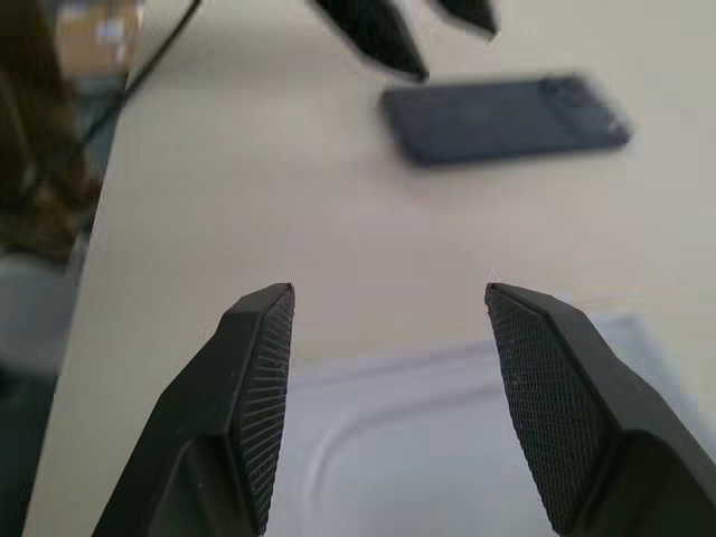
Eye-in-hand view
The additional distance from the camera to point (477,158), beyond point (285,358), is 175 millimeters.
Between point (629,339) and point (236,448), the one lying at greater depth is point (629,339).
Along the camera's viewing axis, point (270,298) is 86 millimeters out.
